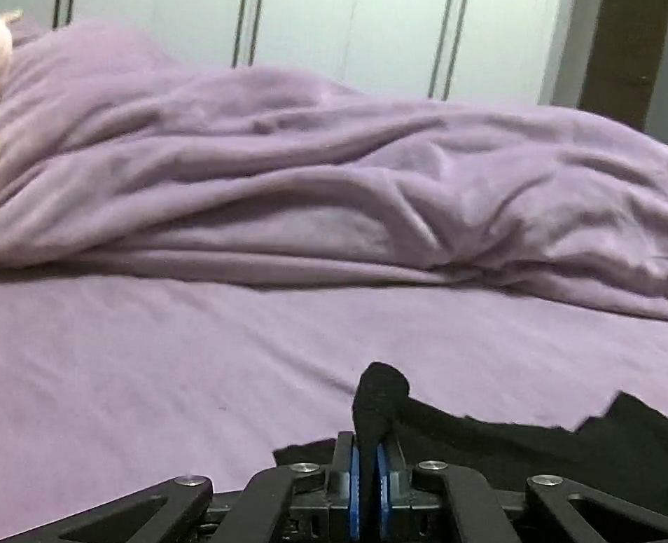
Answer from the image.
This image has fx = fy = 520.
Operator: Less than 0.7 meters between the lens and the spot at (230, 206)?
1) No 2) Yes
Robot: 2
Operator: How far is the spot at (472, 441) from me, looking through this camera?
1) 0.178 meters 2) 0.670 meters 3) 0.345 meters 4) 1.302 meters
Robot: 3
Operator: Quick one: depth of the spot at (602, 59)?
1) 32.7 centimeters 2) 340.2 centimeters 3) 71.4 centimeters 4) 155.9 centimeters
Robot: 2
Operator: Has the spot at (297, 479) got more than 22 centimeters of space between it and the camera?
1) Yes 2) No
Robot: 2
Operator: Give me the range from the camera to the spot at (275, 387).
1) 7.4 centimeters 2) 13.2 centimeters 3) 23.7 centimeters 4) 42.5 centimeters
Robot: 4
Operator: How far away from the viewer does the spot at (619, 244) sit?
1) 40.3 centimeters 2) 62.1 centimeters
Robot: 2
